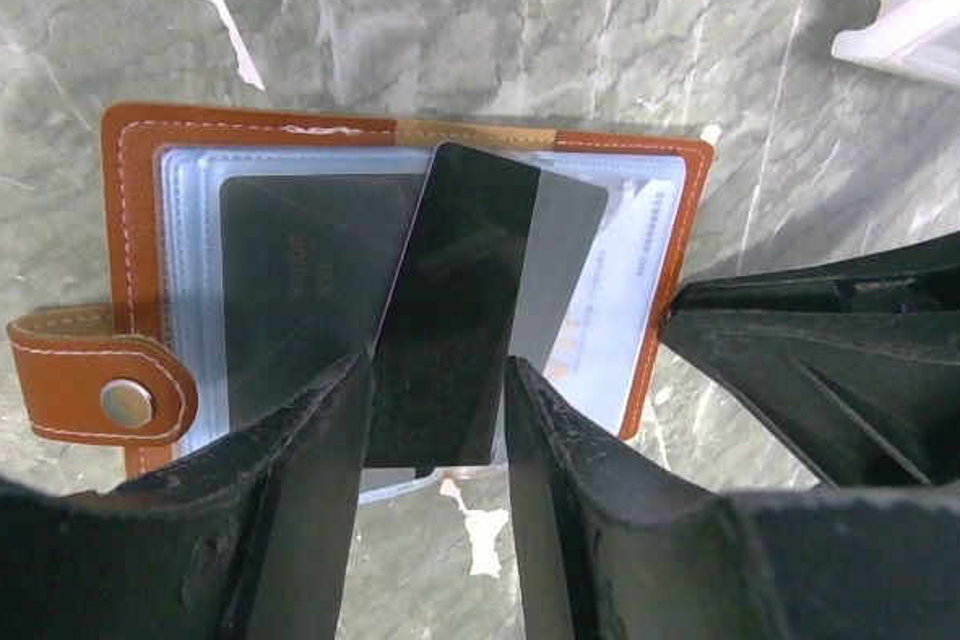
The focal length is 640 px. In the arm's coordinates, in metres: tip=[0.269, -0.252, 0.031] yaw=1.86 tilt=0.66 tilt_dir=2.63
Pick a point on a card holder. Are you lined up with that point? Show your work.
Card holder: at (130, 158)
Spot straight below the gripper: (437, 344)
Gap right in the image ≈ -0.060 m
Gap up in the image ≈ 0.054 m
Image right, in the arm's axes = (cos(yaw), sin(yaw)) = (cos(1.86), sin(1.86)) = (-0.285, 0.958)
Image up, in the arm's axes = (-sin(yaw), cos(yaw)) = (-0.958, -0.285)
Move = gap right · image right + gap up · image up = -0.060 · (-0.285, 0.958) + 0.054 · (-0.958, -0.285) = (-0.035, -0.073) m
Goal = tip + move = (0.269, -0.252) + (-0.035, -0.073) = (0.234, -0.325) m
Length of the move = √((-0.035)² + (-0.073)²) = 0.081 m
Lined up (within 0.02 m)? 0.081 ≥ 0.02, so no
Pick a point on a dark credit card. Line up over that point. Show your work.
Dark credit card: at (473, 273)
Spot straight below the gripper: (437, 344)
Gap right in the image ≈ 0.010 m
Gap up in the image ≈ 0.018 m
Image right, in the arm's axes = (cos(yaw), sin(yaw)) = (cos(1.86), sin(1.86)) = (-0.285, 0.958)
Image up, in the arm's axes = (-sin(yaw), cos(yaw)) = (-0.958, -0.285)
Move = gap right · image right + gap up · image up = 0.010 · (-0.285, 0.958) + 0.018 · (-0.958, -0.285) = (-0.020, 0.004) m
Goal = tip + move = (0.269, -0.252) + (-0.020, 0.004) = (0.249, -0.248) m
Length of the move = √((-0.020)² + 0.004²) = 0.02040 m
Lined up before moving (within 0.02 m)? 0.02040 ≥ 0.02, so no
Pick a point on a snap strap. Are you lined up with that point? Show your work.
Snap strap: at (106, 387)
Spot straight below the gripper: (437, 344)
Gap right in the image ≈ -0.072 m
Gap up in the image ≈ 0.018 m (measured parallel to the ground, though from here the point appears below the landing spot)
Image right, in the arm's axes = (cos(yaw), sin(yaw)) = (cos(1.86), sin(1.86)) = (-0.285, 0.958)
Image up, in the arm's axes = (-sin(yaw), cos(yaw)) = (-0.958, -0.285)
Move = gap right · image right + gap up · image up = -0.072 · (-0.285, 0.958) + 0.018 · (-0.958, -0.285) = (0.003, -0.074) m
Goal = tip + move = (0.269, -0.252) + (0.003, -0.074) = (0.272, -0.326) m
Length of the move = √(0.003² + (-0.074)²) = 0.074 m
Lined up (within 0.02 m)? 0.074 ≥ 0.02, so no
